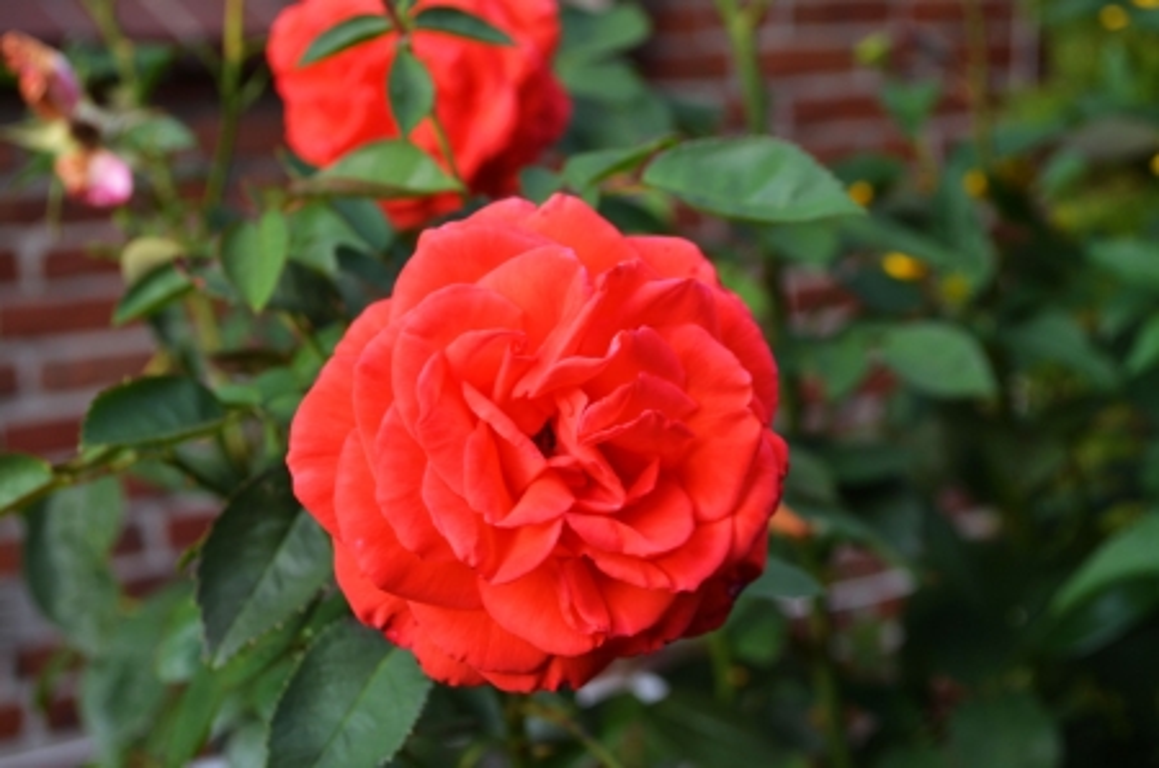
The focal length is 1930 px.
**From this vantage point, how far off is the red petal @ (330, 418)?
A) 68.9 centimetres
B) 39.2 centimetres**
B

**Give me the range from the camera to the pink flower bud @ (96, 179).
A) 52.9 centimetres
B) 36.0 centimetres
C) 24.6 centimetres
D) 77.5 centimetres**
A

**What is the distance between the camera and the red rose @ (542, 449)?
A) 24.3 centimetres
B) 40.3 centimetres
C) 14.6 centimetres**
B

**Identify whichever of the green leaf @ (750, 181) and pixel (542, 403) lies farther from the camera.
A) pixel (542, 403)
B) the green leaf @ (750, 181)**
B

